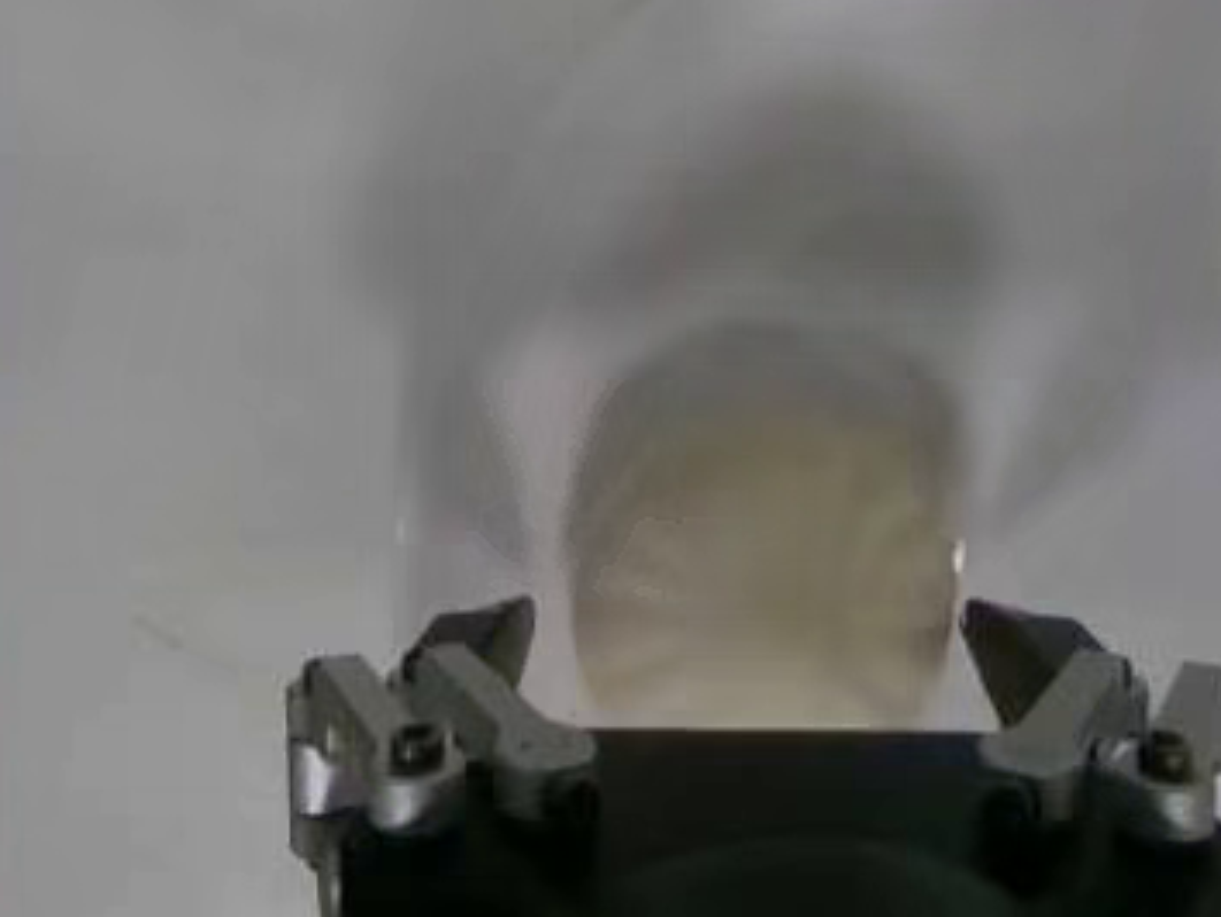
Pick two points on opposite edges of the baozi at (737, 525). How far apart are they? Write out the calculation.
Actual size ~ 8.3 cm
Opposite edges: (567, 523), (957, 529)
Size in the image = sqrt((957 - 567)**2 + (529 - 523)**2) = 390 px
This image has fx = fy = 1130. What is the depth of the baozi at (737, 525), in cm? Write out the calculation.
Distance from the camera = focal length * actual size / size in the image = 1130 * 8.3 / 390 = 24.0 cm
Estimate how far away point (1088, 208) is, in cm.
23.4
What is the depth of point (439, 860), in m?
0.139
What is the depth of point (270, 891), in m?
0.255
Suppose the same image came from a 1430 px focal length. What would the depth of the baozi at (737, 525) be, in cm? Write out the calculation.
Distance from the camera = focal length * actual size / size in the image = 1430 * 8.3 / 390 = 30.4 cm
